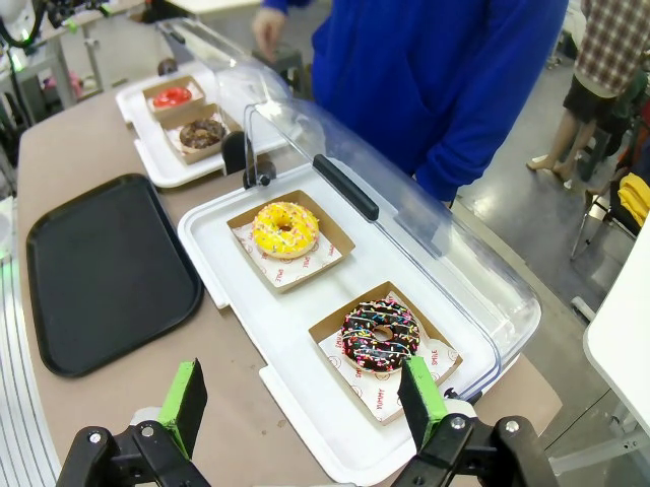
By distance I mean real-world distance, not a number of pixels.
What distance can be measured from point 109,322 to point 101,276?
0.280 ft

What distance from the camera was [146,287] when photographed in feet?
1.576

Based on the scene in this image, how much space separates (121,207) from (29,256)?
19.5 centimetres

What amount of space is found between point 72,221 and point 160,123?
280 millimetres

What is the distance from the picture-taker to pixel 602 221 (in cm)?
192.6

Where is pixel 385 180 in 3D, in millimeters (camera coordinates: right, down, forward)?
(64, -76, 387)

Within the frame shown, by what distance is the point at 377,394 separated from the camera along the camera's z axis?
1.321 feet

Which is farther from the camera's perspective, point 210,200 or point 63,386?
point 210,200

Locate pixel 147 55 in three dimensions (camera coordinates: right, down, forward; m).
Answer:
(-1.199, -1.320, 2.034)

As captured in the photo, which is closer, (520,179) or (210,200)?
(210,200)

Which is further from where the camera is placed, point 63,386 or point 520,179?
point 520,179

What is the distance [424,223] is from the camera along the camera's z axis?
13.40 inches

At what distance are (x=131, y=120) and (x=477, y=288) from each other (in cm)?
76.9

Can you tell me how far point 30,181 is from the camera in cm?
61.5

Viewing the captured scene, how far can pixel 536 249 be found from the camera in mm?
1748

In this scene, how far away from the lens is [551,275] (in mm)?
1630

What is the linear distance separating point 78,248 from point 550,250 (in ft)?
6.725

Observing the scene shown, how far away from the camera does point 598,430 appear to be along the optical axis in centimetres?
109.0

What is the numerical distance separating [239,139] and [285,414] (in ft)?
1.456

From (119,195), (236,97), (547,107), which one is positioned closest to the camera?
(236,97)

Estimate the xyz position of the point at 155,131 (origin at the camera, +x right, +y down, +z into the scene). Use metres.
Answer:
(-0.367, -0.258, 0.709)

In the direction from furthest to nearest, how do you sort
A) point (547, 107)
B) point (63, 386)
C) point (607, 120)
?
1. point (547, 107)
2. point (607, 120)
3. point (63, 386)

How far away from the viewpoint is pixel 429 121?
0.556m
